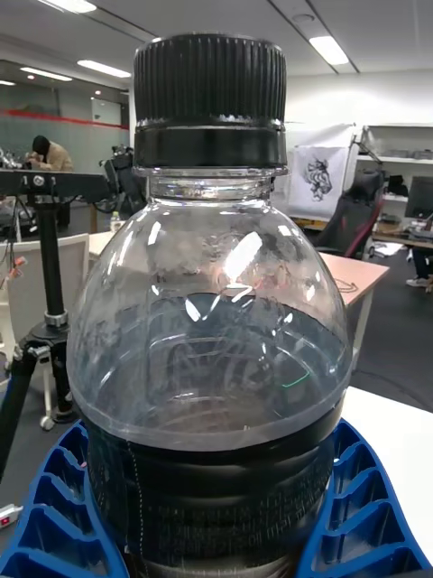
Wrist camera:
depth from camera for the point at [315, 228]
5.98 m
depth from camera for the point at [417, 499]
0.53 m
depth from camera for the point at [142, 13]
4.24 m
